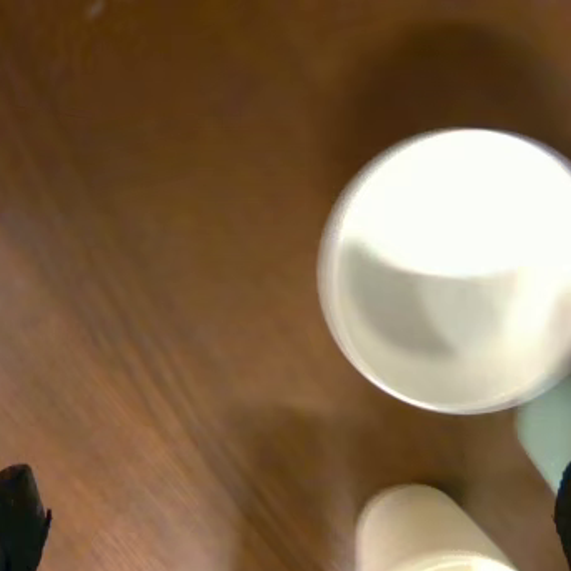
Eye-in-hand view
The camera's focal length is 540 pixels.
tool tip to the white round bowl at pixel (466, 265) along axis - 7.3 inches
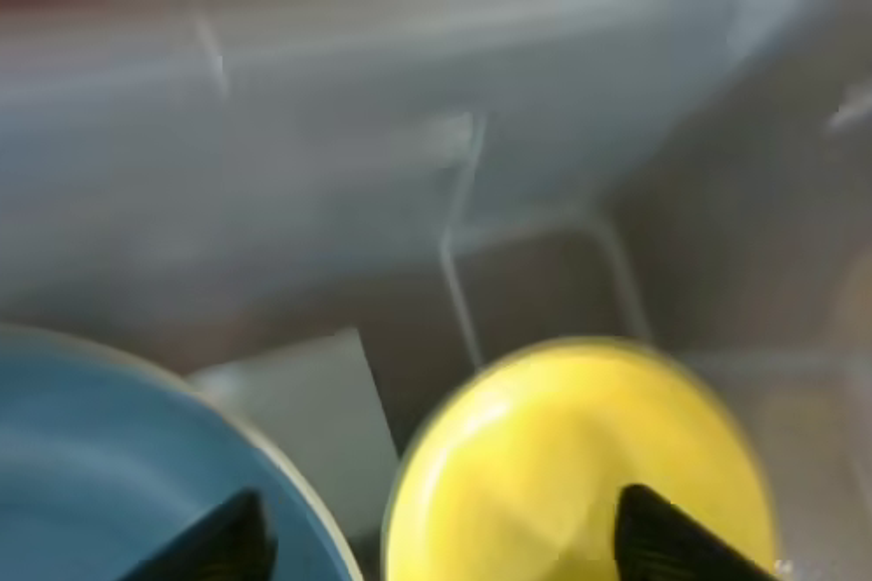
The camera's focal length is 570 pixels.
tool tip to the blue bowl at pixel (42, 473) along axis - 2.1 inches
